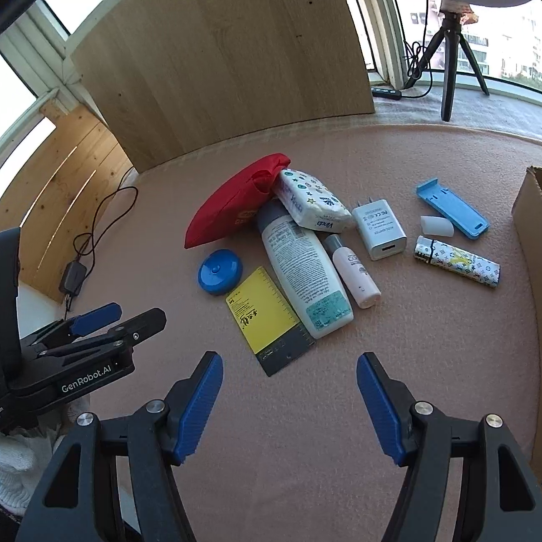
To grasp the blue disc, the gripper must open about forty-eight millimetres.
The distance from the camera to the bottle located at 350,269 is two hundred one millimetres.
